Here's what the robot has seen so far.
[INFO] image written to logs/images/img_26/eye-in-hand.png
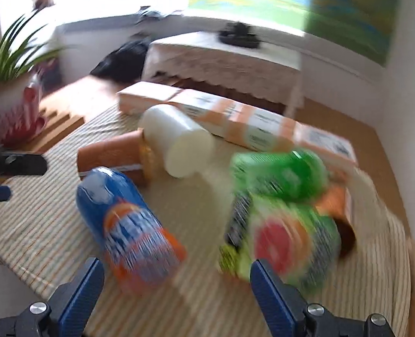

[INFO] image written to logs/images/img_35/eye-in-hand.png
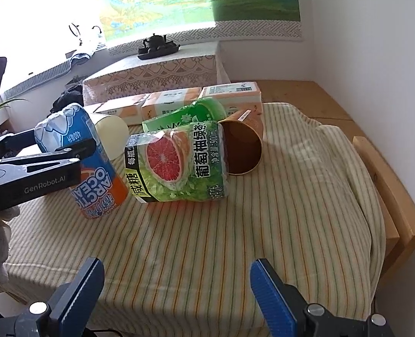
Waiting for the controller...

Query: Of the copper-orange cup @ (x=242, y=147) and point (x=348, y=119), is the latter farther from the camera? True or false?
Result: True.
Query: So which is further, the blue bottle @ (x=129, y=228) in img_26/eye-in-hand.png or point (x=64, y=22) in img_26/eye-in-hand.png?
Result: Point (x=64, y=22) in img_26/eye-in-hand.png is further away.
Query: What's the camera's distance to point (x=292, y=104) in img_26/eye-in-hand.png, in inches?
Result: The camera is 38.2 inches from point (x=292, y=104) in img_26/eye-in-hand.png.
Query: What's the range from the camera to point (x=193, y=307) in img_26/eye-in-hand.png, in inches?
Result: 7.7 inches from the camera.
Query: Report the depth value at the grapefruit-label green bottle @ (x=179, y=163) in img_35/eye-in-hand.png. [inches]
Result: I'd estimate 8.6 inches.
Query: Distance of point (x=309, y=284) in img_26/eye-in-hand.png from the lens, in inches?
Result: That's 6.5 inches.
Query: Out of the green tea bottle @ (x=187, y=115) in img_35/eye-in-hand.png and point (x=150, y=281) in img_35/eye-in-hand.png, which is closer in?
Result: Point (x=150, y=281) in img_35/eye-in-hand.png is the nearer one.
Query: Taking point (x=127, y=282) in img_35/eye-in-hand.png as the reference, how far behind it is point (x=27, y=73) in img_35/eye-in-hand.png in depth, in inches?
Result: Around 75.6 inches, I think.
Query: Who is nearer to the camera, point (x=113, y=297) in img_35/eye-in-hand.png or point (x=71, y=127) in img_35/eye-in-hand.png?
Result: Point (x=113, y=297) in img_35/eye-in-hand.png, I think.
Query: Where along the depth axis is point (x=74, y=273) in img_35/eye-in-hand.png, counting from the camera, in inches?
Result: It's roughly 7.8 inches from the lens.
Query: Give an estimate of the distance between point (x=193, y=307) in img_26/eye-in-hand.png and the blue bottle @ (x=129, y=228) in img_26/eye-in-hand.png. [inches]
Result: Approximately 3.9 inches.
